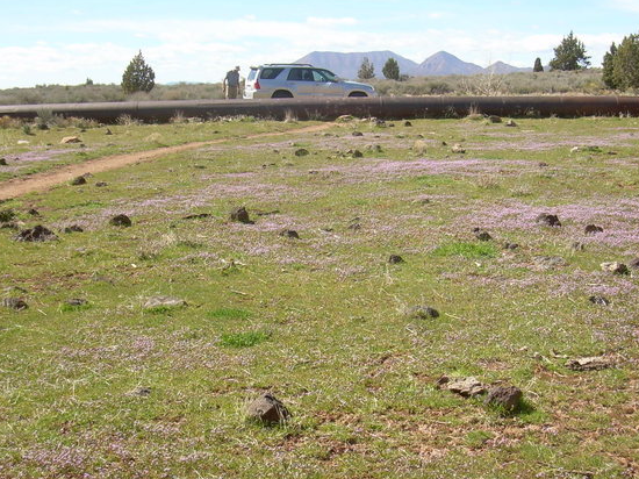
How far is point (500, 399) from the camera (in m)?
5.891
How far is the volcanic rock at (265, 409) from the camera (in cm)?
561.3
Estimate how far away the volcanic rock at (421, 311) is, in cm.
803.1
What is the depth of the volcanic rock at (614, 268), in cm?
952.0
